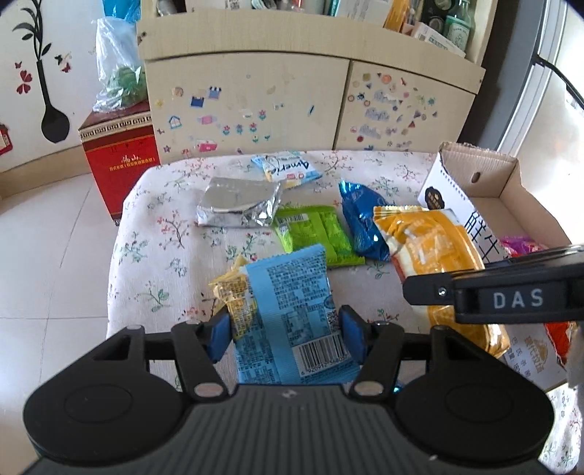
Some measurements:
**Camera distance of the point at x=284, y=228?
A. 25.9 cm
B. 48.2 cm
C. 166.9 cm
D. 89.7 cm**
A

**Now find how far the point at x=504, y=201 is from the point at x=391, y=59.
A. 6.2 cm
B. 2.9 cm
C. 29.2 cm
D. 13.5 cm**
C

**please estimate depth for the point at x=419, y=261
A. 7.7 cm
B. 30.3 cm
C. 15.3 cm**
C

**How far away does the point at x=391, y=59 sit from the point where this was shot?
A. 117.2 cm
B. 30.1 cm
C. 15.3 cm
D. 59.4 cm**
B

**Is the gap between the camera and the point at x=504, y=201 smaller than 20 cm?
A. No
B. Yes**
A

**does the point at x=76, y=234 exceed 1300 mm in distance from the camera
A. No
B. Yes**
A

